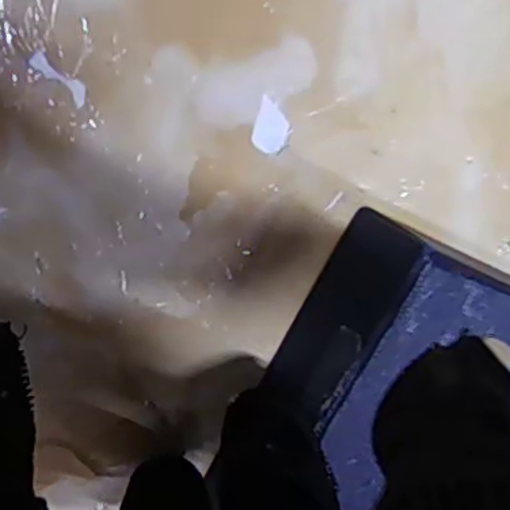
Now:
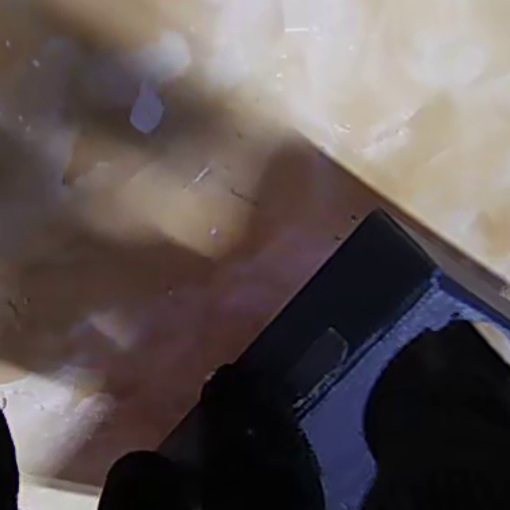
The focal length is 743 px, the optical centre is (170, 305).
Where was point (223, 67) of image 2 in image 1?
[353, 72]
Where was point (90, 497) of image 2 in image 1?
out of view
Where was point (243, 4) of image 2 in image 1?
out of view
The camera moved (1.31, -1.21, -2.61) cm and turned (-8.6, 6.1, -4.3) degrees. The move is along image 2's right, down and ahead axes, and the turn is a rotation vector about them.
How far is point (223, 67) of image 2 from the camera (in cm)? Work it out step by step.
Same point in image 1: (353, 72)
Lens distortion: small
Without the rotation = (353, 72) rotated by (8.6, -6.1, 4.3) degrees = (301, -38)
Shift in y = -38 - 67 = -105 px
Pixels from centre = -38 - 305 = -343 px
Depth = (focal length * move down - pixels from centre * move ahead) / shift = (743 * (-1.21) - (-343) * (-2.61)) / (-105) = (-899.03 - 895.23) / (-105) = -1794.26 / (-105) = 17.1 cm
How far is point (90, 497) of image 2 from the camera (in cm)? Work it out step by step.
Same point in image 1: out of view, so can't triangulate
Estimated depth ~ 25.0 cm
